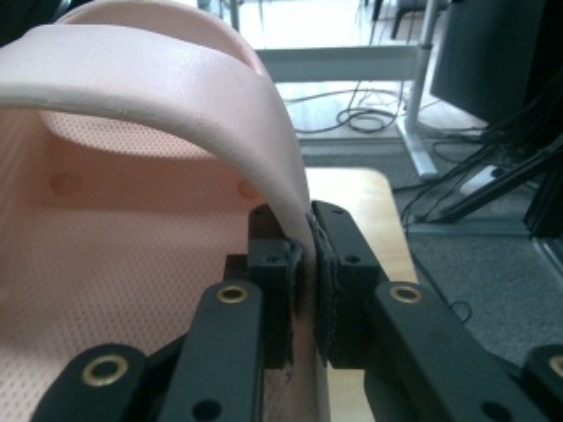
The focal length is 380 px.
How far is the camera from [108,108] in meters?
0.07

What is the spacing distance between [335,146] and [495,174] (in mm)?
643

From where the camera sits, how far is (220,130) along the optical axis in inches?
3.06

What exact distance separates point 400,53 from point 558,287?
1.04 m

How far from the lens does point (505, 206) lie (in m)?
1.34

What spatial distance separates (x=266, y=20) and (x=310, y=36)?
1.003 ft

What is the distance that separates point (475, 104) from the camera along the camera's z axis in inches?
62.54

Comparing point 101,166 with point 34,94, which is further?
point 101,166

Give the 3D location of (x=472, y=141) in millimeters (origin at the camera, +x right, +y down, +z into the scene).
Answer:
(836, -305, 1715)

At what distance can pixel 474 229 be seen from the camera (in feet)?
4.11

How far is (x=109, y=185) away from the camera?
0.17 metres

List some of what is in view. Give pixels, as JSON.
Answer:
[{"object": "slipper", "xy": [69, 264]}]

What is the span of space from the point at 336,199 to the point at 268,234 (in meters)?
0.29

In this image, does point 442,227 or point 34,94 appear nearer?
point 34,94

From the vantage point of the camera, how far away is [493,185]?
1.20 meters

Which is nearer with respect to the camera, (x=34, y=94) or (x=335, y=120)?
(x=34, y=94)

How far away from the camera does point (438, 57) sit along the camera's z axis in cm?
173.8

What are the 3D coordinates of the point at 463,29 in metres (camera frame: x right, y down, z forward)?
(0.726, -0.729, 1.556)
